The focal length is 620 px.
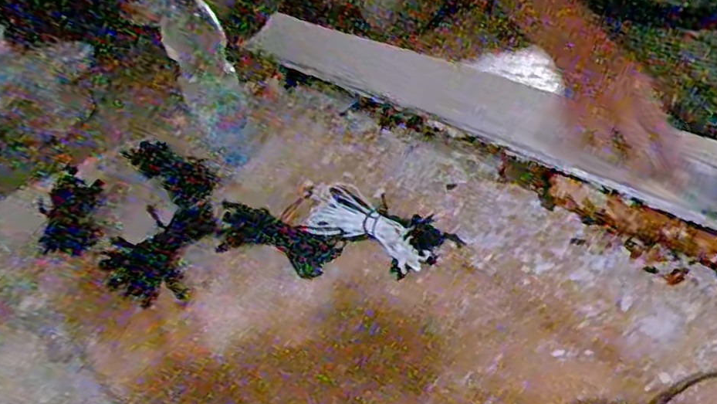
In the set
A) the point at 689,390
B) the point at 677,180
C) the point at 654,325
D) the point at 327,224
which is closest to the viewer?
the point at 689,390

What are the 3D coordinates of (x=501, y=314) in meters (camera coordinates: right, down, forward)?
(0.127, 0.100, 0.532)

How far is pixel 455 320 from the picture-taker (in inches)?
20.87

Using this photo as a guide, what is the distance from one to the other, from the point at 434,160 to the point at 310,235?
0.19 m

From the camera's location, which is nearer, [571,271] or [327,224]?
[571,271]

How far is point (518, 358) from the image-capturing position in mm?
491

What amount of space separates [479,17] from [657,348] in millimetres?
340

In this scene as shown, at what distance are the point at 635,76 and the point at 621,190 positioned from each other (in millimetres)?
107

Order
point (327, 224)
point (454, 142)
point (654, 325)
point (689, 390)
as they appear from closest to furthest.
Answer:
point (689, 390) < point (654, 325) < point (327, 224) < point (454, 142)

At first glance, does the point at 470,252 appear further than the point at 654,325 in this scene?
Yes

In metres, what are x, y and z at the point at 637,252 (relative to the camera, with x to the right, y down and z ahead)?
(0.267, 0.048, 0.562)

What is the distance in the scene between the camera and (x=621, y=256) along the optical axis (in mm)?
565

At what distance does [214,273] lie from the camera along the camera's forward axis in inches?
24.61

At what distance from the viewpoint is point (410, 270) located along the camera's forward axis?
0.58 metres

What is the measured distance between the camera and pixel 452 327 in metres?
0.52

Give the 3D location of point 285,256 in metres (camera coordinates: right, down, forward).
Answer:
(-0.072, 0.054, 0.626)

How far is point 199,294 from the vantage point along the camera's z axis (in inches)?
24.50

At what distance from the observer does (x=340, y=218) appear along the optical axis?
24.45 inches

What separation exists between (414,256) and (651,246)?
22.7cm

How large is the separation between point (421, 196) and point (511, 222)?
0.361 feet

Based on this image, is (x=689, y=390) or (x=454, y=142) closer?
(x=689, y=390)

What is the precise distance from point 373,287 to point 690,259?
295mm

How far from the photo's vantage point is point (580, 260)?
571mm
